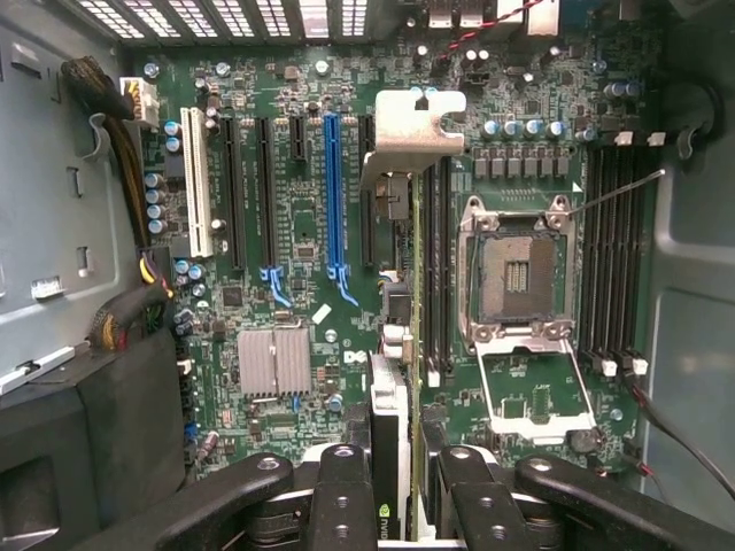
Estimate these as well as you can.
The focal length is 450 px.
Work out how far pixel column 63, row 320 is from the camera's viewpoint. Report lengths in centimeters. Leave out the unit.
20.4
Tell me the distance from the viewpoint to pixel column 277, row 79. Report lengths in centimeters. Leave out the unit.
26.9
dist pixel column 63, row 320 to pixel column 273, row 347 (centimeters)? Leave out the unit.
11.7
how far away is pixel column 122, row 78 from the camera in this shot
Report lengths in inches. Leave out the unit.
9.6
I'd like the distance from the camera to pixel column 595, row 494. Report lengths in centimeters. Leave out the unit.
8.9
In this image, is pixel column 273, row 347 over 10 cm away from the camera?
yes
